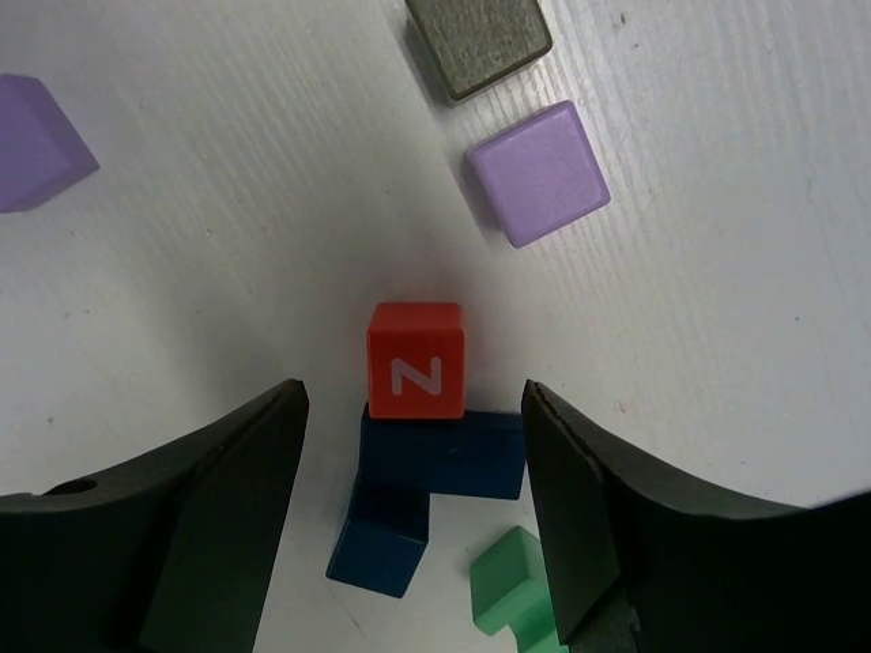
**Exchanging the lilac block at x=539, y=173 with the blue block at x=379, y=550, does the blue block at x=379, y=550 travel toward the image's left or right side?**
Right

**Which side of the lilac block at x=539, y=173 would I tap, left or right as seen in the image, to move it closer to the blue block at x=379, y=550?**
Right

